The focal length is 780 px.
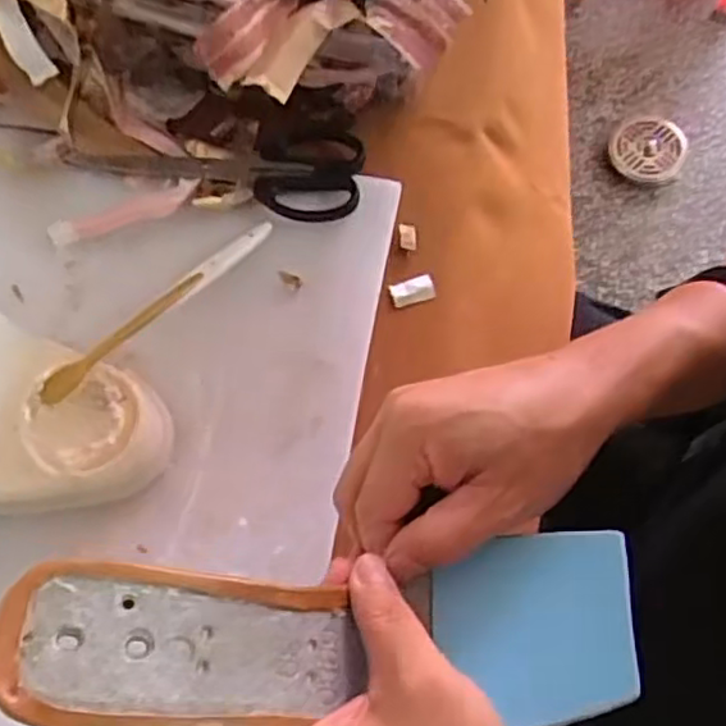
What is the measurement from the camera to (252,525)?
46.9cm

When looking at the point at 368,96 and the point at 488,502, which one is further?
the point at 368,96

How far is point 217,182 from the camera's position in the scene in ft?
1.833

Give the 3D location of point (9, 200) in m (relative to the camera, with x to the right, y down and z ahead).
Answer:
(-0.243, -0.110, 0.576)

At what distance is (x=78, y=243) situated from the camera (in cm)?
54.7

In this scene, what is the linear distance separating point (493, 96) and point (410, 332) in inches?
7.99

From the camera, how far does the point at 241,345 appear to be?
520 mm

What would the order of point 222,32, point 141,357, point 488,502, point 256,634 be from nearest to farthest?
point 256,634 < point 488,502 < point 222,32 < point 141,357

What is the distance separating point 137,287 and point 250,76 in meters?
0.160

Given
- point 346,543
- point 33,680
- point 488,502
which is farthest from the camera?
point 346,543

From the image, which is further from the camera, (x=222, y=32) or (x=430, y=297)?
(x=430, y=297)

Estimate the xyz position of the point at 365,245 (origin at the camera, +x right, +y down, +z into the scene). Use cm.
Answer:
(0.3, -7.6, 52.6)

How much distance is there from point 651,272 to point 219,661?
1199 millimetres

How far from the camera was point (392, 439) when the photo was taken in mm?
327

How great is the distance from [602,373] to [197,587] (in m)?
0.191

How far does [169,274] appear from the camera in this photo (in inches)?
21.37

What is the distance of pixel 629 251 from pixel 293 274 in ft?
3.129

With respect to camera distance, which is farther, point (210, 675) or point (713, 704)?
point (713, 704)

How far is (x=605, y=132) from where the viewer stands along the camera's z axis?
4.659ft

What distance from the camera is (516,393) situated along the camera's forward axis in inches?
13.04

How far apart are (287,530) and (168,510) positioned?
7.6 centimetres

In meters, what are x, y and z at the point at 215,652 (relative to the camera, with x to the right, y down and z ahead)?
(-0.052, 0.103, 0.273)

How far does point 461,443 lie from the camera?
1.051ft
